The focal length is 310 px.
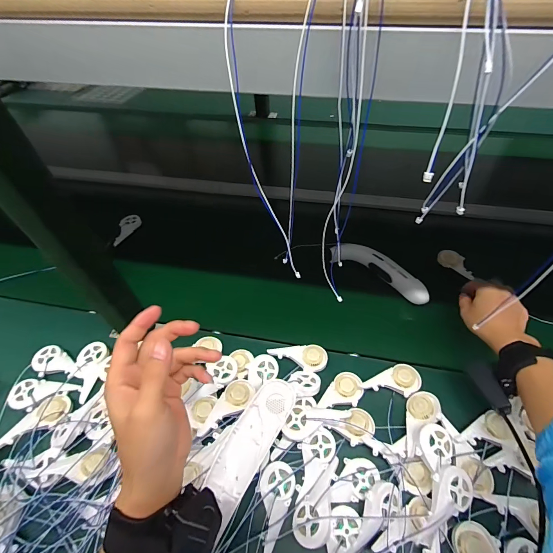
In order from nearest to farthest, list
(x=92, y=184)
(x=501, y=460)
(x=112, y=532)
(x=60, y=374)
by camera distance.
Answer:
(x=112, y=532), (x=501, y=460), (x=60, y=374), (x=92, y=184)

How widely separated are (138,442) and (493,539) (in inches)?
15.97

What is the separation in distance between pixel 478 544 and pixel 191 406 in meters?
0.377

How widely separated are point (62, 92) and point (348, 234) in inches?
58.92

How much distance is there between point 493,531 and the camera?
1.161ft

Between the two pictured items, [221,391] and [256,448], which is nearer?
[256,448]

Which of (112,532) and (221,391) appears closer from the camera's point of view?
(112,532)

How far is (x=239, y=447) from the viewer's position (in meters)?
0.394

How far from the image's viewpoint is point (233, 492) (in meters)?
0.365

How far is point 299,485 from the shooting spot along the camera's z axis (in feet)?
1.294

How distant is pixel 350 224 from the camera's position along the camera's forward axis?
0.711 meters

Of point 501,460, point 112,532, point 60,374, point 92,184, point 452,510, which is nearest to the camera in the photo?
point 112,532

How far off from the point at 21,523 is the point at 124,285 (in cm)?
29.8

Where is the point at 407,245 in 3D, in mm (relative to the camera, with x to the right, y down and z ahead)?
(298, -70, 670)

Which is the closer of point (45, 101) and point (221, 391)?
point (221, 391)

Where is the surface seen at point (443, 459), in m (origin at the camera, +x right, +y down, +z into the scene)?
(0.208, 0.227, 0.375)

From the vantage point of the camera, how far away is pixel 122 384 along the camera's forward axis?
10.67 inches

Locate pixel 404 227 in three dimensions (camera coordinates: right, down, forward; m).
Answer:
(0.287, -0.110, 0.662)

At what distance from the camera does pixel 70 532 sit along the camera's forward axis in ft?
1.242

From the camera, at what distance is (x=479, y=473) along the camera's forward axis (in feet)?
1.241

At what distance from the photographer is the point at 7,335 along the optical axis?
24.26 inches

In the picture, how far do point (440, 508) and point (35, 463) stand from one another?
49.9 centimetres

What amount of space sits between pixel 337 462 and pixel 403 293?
0.308m
